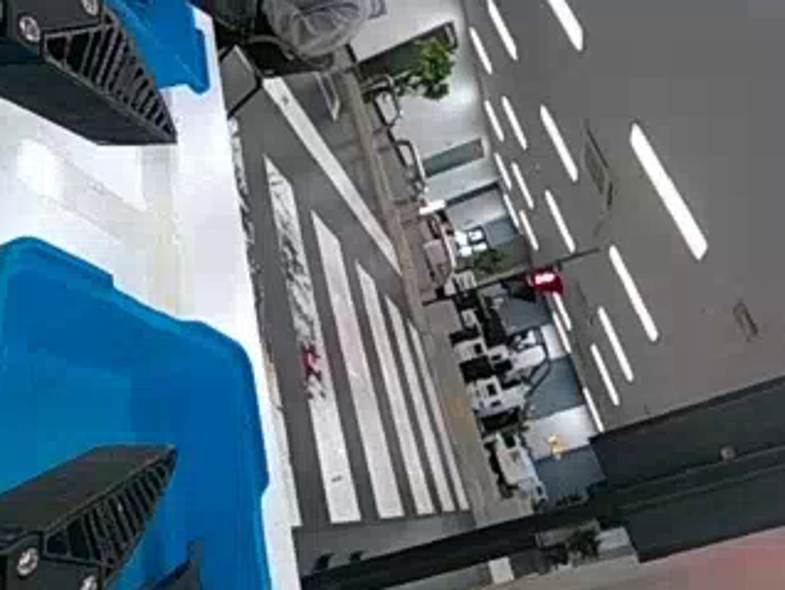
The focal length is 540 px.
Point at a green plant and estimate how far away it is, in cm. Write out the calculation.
Position in the image: (423, 80)
Edge pixels: (421, 94), (434, 39)
Apparent span = √((434 - 421)² + (94 - 39)²) = 57 px
Actual span ≈ 79.4 cm
Depth = focal length · actual span / apparent span = 540 · 79.4 / 57 = 752.2 cm
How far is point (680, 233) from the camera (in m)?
4.479
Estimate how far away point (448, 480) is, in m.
5.434
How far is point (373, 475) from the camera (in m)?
3.325
